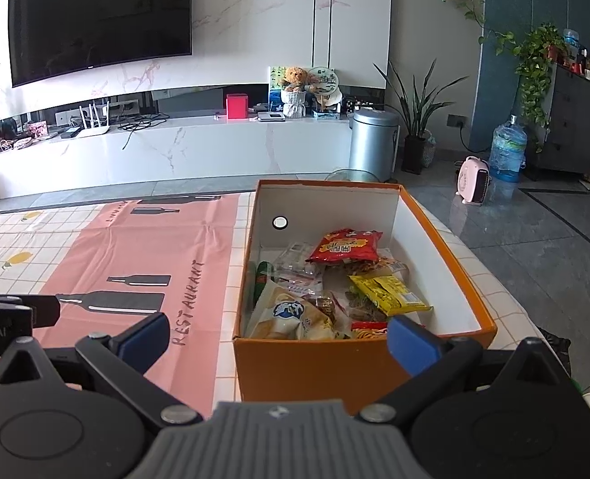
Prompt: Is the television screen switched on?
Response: No, the television screen is dark.

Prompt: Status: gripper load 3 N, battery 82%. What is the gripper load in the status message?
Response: The gripper load is 3 N.

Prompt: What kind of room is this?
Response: A living room.

Prompt: Now find how far pixel (83, 144) is from the red packet at (345, 247). Roughly is fine. Spell it out.
Response: Sixty-nine inches

Prompt: Pick the farther one: the orange box at (330, 366) or pixel (126, 112).
Response: Pixel (126, 112)

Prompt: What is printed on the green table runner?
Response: The table runner is pink rather than green, and it has dark bottles and the word "RESTAURANT" printed on it.

